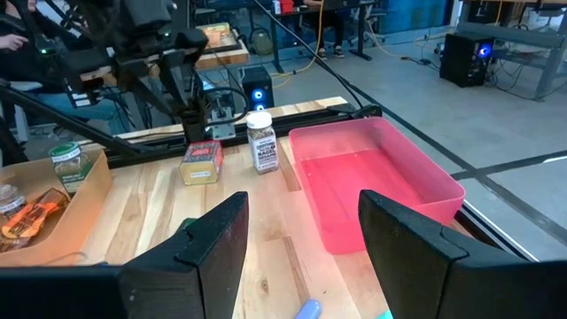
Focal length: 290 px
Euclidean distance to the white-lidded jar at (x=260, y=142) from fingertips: 41.9 cm
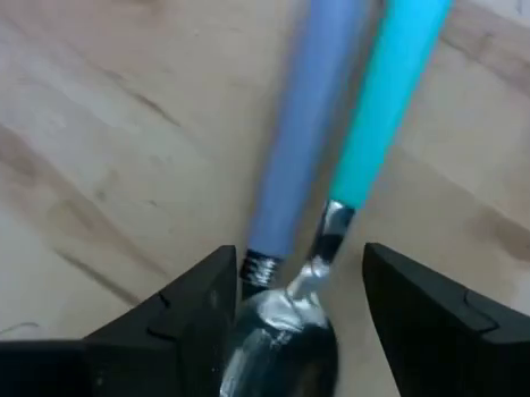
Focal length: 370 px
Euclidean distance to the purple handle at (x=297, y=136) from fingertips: 3.9 cm
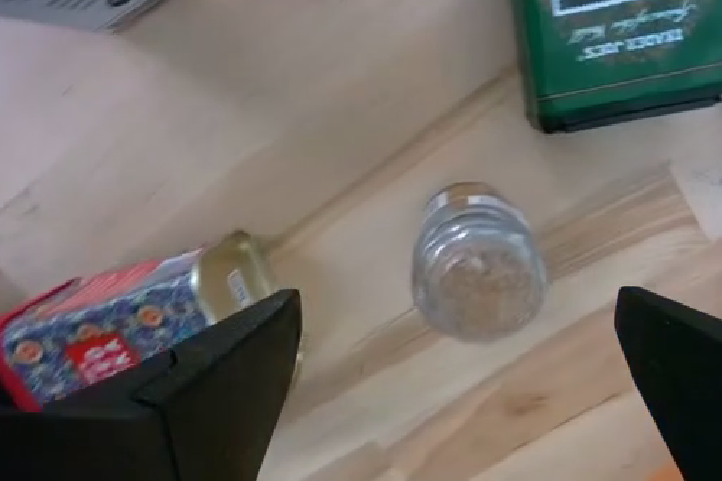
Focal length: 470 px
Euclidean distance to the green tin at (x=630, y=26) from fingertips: 9.1 cm
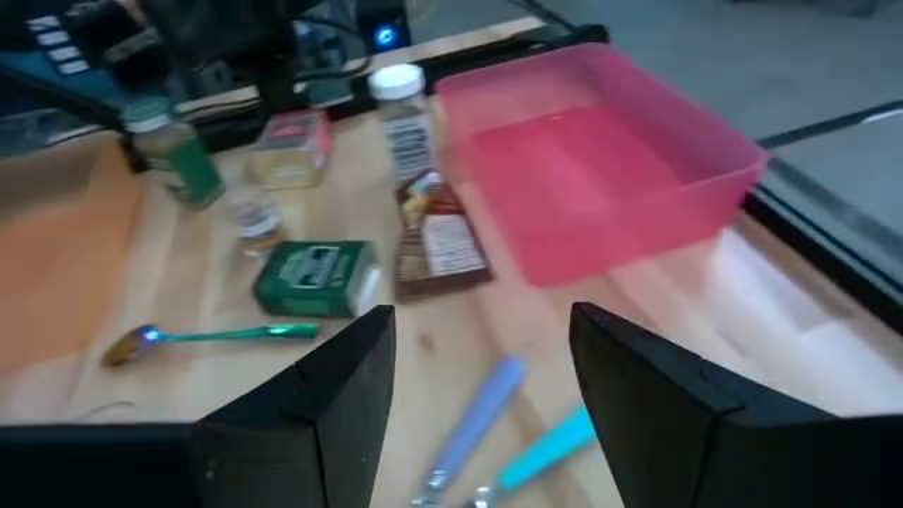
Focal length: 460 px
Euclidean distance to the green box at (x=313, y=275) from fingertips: 27.0 cm
